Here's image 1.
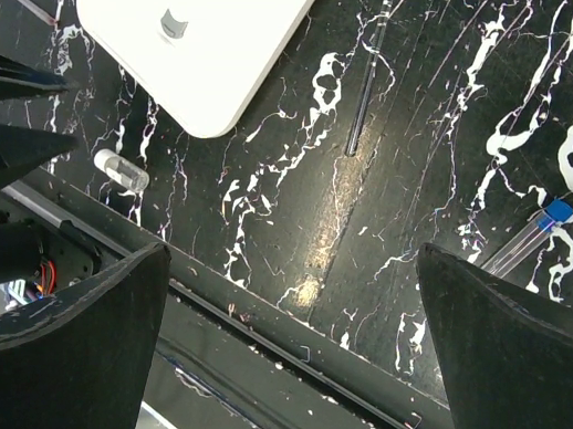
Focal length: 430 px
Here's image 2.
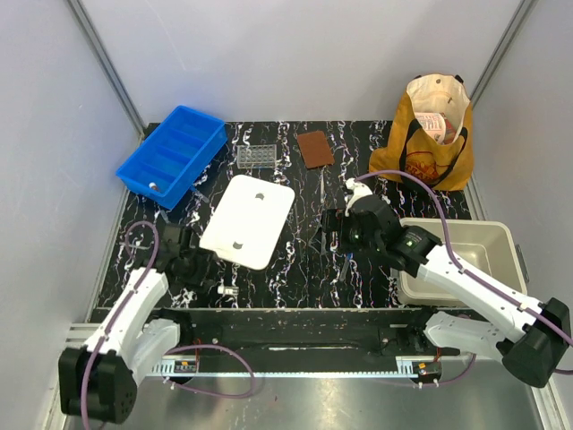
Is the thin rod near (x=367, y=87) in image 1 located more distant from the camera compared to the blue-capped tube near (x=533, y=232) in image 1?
yes
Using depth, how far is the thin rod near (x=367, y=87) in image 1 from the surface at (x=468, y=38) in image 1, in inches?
2.8
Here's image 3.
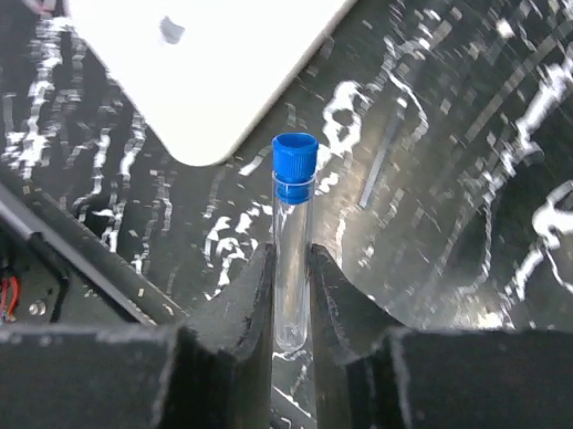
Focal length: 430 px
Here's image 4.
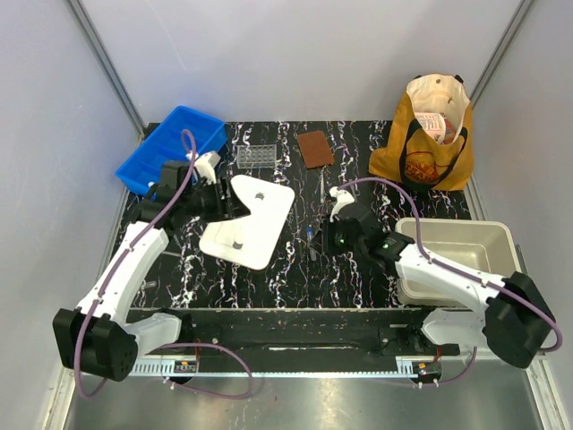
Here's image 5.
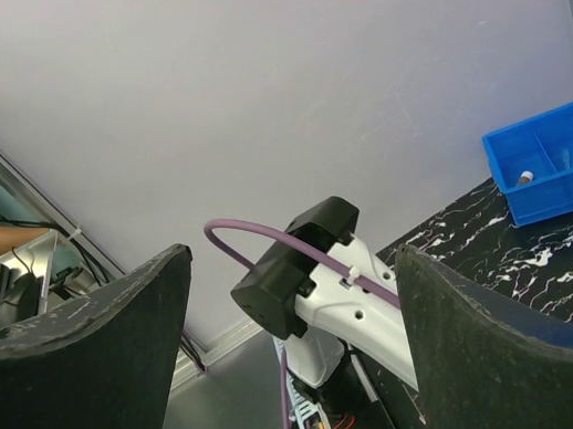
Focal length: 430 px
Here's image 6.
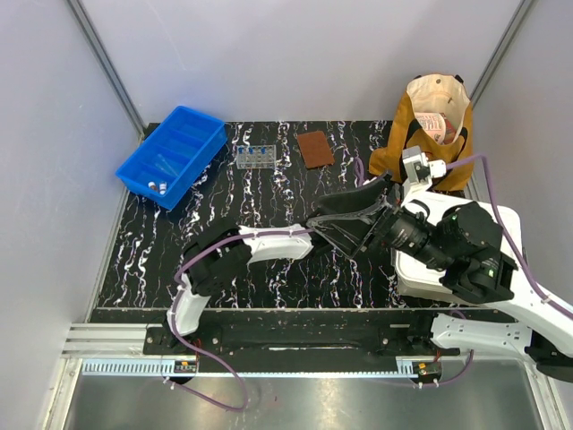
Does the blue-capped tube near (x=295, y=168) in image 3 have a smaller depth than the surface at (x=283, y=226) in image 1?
yes
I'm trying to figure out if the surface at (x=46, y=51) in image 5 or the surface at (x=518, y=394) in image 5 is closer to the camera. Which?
surface at (x=518, y=394) in image 5
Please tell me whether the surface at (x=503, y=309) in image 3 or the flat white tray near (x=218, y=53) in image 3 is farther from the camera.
flat white tray near (x=218, y=53) in image 3
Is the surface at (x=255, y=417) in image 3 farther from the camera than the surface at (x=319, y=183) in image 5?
no
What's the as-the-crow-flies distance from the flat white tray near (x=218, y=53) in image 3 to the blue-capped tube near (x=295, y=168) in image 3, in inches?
8.4
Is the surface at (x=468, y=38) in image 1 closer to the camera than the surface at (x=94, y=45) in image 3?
yes
